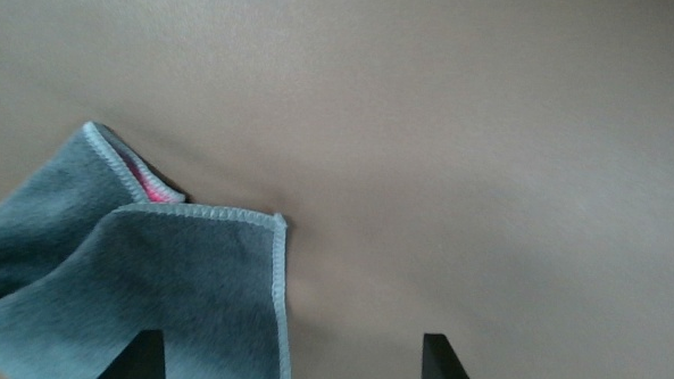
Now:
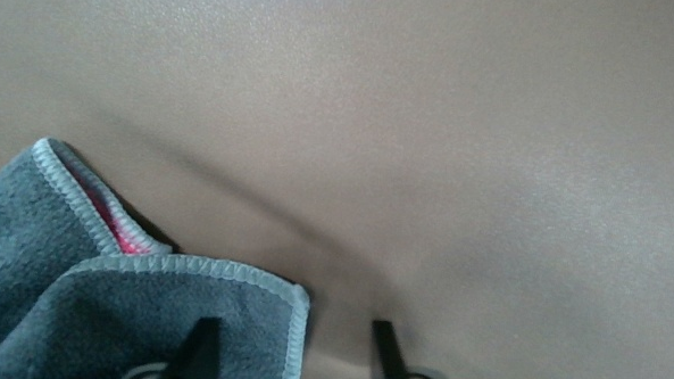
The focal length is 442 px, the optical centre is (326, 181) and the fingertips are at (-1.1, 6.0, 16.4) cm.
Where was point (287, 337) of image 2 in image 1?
[272, 253]
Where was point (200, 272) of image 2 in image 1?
[203, 216]
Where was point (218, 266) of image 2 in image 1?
[216, 211]
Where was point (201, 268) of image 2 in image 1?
[203, 213]
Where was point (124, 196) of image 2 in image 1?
[148, 160]
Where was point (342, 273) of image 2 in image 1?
[310, 210]
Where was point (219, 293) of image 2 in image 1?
[219, 231]
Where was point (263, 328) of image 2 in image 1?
[253, 254]
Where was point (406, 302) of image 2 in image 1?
[357, 226]
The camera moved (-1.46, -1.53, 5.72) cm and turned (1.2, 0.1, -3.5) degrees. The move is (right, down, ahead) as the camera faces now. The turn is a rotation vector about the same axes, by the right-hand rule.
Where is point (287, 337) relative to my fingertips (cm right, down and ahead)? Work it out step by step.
Match in image 1: (272, 253)
Lens distortion: small
Corrected for the turn = (272, 253) rotated by (-1.2, -0.1, 3.5) degrees = (266, 259)
Disparity in y = 259 - 337 = -78 px
Pixels from centre = 259 - 181 = 78 px
Depth = (focal length · move down - pixels from centre · move ahead) / disparity = (442 · (-1.53) - 78 · 5.72) / (-78) = (-676.26 - 446.16) / (-78) = -1122.42 / (-78) = 14.4 cm
Right of the camera = (x - centre x) · depth / focal length = (287 - 326) · 14.4 / 442 = -1.3 cm
Down from the camera = (y - centre y) · depth / focal length = (337 - 181) · 14.4 / 442 = 5.1 cm
Offset = (right, down, depth) - fingertips = (-1.3, 5.1, 14.4) - (-1.1, 6.0, 16.4) = (-0.2, -0.9, -2.0) cm
Between the fingers? maybe
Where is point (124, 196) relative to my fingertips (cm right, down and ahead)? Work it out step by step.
Match in image 1: (148, 160)
Lens distortion: small
Corrected for the turn = (148, 160) rotated by (-1.2, -0.1, 3.5) degrees = (149, 158)
Disparity in y = 158 - 196 = -38 px
Pixels from centre = 158 - 181 = -23 px
Depth = (focal length · move down - pixels from centre · move ahead) / disparity = (442 · (-1.53) - (-23) · 5.72) / (-38) = (-676.26 - (-131.56)) / (-38) = -544.7 / (-38) = 14.3 cm
Right of the camera = (x - centre x) · depth / focal length = (124 - 326) · 14.3 / 442 = -6.5 cm
Down from the camera = (y - centre y) · depth / focal length = (196 - 181) · 14.3 / 442 = 0.5 cm
Offset = (right, down, depth) - fingertips = (-6.5, 0.5, 14.3) - (-1.1, 6.0, 16.4) = (-5.4, -5.5, -2.1) cm
Between the fingers? no
